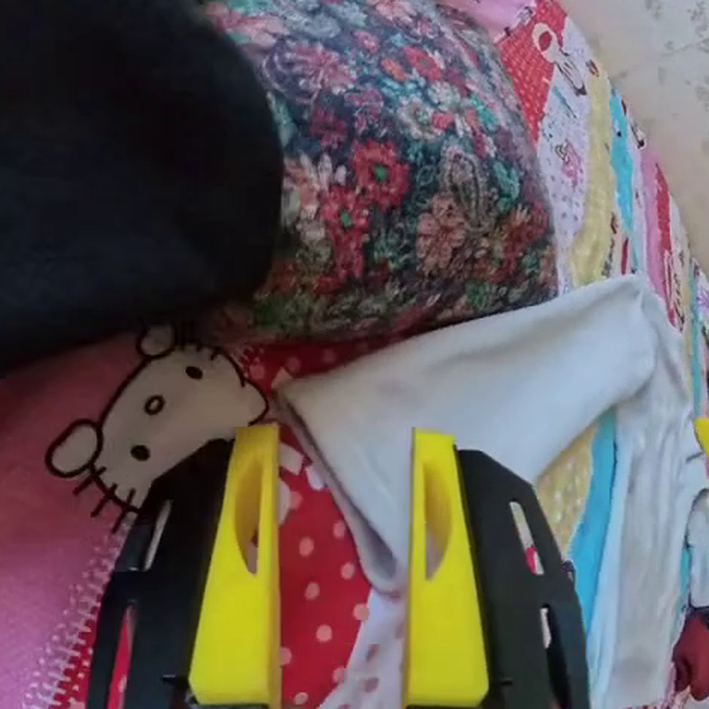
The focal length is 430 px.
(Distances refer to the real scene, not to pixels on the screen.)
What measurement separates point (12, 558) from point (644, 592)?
2.420 ft

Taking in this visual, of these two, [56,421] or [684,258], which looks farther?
[684,258]

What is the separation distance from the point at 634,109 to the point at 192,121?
5.476ft

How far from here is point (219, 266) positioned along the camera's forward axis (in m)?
0.119

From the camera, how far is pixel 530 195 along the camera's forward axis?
26.0 centimetres

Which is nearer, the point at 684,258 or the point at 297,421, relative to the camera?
the point at 297,421

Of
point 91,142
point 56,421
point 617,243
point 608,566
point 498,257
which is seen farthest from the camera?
point 617,243

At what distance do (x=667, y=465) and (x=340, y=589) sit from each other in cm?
73.2

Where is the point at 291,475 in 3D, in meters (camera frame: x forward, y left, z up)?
(0.187, 0.029, -0.055)

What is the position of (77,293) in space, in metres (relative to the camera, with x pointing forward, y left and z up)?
(0.087, 0.063, 0.017)

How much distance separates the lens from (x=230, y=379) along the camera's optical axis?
0.613 ft

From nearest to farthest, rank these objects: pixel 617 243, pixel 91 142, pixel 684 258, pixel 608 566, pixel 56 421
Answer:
1. pixel 91 142
2. pixel 56 421
3. pixel 608 566
4. pixel 617 243
5. pixel 684 258

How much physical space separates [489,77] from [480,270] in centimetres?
14.8

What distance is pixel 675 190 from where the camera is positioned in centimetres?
128.9

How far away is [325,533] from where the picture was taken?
0.189 m

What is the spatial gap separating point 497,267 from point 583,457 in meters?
0.238

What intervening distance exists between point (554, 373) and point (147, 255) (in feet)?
1.172

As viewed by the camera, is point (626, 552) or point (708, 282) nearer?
point (626, 552)

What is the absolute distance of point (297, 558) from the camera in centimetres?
17.7

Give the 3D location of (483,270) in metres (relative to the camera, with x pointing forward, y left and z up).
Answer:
(0.259, -0.079, 0.053)

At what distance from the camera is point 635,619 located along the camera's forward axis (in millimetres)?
447

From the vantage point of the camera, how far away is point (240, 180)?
113 millimetres

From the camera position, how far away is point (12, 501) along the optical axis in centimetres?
11.6
